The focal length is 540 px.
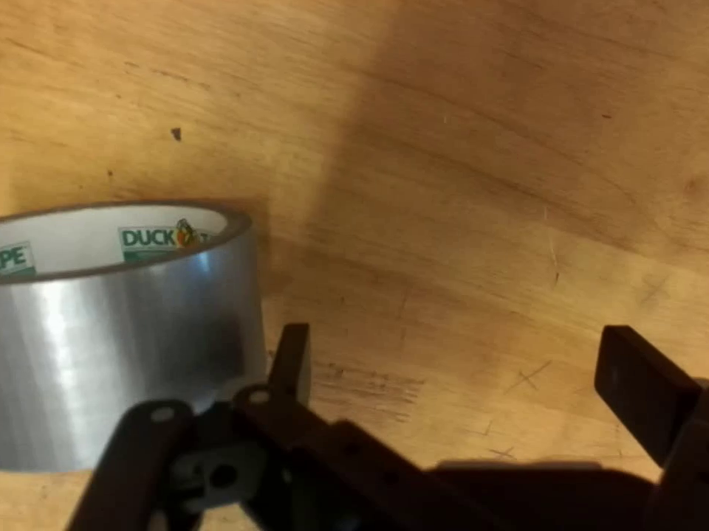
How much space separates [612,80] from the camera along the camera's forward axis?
19.8 cm

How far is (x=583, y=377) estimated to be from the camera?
0.776 feet

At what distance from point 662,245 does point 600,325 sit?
1.60 inches

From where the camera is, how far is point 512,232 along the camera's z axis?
21.2 cm

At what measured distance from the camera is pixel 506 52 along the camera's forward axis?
191 millimetres

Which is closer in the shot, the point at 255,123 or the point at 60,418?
the point at 60,418

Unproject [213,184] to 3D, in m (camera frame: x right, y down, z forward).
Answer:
(-0.051, -0.029, 0.196)

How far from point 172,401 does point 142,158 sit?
11.0 centimetres

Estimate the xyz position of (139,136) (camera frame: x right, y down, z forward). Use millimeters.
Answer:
(-75, -45, 188)

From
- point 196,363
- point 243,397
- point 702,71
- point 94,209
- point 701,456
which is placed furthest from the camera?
point 702,71

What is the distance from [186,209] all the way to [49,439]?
81 mm

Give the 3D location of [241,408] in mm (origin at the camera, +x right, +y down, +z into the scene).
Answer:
(-23, 29, 111)

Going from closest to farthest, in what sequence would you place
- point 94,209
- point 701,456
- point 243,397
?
point 701,456 < point 243,397 < point 94,209

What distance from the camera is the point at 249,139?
7.57 inches

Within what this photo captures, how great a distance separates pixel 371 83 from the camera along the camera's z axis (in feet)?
0.624

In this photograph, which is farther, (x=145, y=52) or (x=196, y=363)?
(x=145, y=52)

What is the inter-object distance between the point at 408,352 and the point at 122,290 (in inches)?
5.14

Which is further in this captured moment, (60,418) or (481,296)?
(481,296)

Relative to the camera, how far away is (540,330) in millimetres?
227

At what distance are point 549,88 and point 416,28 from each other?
0.053 metres

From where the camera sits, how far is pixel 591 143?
0.671 feet

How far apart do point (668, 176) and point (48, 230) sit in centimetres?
22.5

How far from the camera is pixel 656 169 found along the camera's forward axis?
21.0 centimetres
